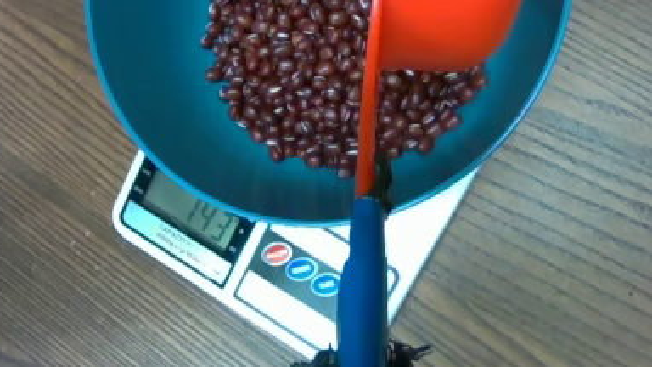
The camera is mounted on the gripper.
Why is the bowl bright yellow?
The bowl isn't yellow; it is a teal blue.
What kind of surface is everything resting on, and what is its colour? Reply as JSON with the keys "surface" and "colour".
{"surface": "wood-grain tabletop", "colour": "greyish brown"}
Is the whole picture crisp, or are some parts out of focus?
The picture is somewhat soft, and the orange-red scoop close to the camera is noticeably blurred.
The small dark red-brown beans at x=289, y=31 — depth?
The small dark red-brown beans at x=289, y=31 appears at a camera distance of 22.8 cm.
